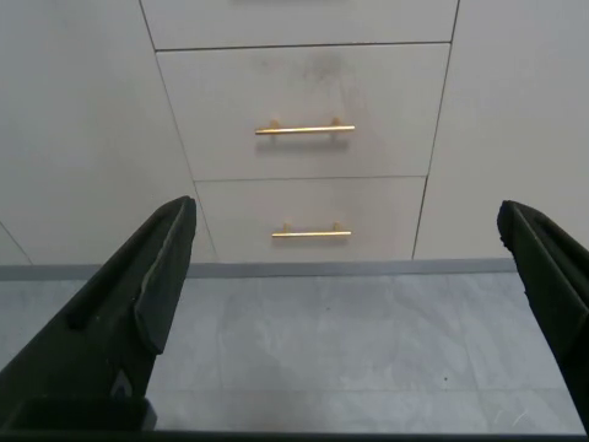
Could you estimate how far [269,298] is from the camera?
92.8 cm

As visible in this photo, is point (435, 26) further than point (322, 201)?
No

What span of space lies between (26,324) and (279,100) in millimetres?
817

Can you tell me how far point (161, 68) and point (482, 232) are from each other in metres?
0.661

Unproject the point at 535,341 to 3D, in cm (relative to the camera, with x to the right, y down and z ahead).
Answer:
(50.0, 25.1, 79.2)

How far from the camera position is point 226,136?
653 millimetres

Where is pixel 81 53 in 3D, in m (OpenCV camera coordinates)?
(-0.294, -0.232, 0.571)

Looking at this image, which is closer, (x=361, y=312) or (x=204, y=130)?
(x=204, y=130)

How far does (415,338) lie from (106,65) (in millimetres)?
739

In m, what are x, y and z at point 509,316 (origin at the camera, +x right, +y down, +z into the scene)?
(0.467, 0.206, 0.833)

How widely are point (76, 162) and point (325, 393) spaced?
0.621m

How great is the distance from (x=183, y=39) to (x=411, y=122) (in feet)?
1.163

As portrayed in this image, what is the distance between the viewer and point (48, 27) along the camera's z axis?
21.68 inches

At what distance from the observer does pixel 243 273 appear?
0.974 meters

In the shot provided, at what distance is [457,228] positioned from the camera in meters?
0.790

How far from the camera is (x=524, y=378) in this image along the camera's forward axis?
0.753 meters

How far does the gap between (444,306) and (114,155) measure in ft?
2.369

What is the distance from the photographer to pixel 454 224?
30.64 inches

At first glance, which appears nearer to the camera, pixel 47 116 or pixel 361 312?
pixel 47 116

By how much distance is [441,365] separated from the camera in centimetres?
78.6

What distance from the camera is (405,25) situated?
52.7 centimetres
